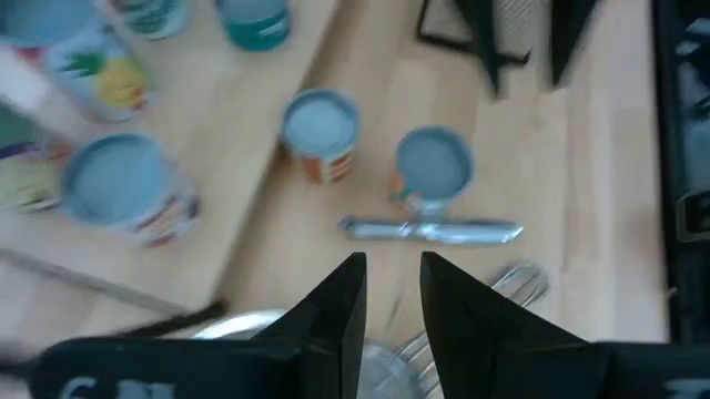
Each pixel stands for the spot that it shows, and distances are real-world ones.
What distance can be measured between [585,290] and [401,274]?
0.163 m

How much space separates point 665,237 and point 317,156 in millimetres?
331

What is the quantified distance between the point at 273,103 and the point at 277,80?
2.4 cm

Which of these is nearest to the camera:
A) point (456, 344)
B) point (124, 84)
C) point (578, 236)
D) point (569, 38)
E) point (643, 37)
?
point (456, 344)

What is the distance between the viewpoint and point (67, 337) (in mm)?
269

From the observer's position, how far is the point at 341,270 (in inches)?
3.55

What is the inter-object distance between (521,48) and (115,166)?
1.279ft

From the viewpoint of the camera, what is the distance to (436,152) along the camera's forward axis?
0.294m

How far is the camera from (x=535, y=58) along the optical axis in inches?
15.65

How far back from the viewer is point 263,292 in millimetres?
298

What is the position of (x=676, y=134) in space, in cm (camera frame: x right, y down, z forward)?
(32.8, -7.1, 36.7)

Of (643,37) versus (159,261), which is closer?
(159,261)

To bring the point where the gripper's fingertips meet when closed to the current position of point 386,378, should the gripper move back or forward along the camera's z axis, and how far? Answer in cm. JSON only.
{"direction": "forward", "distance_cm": 13.7}

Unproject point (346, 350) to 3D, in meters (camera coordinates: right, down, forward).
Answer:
(-0.002, 0.026, 0.063)

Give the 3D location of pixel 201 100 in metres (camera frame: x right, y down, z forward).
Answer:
(-0.135, -0.089, 0.306)

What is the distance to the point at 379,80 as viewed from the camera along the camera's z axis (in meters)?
0.377

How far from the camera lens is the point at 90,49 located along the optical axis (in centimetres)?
23.2

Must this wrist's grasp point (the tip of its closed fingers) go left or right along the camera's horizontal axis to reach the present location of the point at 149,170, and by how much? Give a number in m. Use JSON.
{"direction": "left", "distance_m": 0.141}

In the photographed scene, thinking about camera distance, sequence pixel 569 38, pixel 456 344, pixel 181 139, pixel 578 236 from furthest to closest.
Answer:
pixel 578 236 → pixel 181 139 → pixel 569 38 → pixel 456 344

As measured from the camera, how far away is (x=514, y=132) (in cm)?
36.3

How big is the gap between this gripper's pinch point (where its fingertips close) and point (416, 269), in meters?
0.208

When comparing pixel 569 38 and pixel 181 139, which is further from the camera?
pixel 181 139

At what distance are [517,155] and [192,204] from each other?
297 millimetres

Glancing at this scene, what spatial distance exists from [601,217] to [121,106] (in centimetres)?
42.8

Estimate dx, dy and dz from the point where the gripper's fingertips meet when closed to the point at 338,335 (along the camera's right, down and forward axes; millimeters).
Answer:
(-13, 3, -50)

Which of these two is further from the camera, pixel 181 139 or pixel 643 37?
pixel 643 37

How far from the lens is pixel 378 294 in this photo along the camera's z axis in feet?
0.989
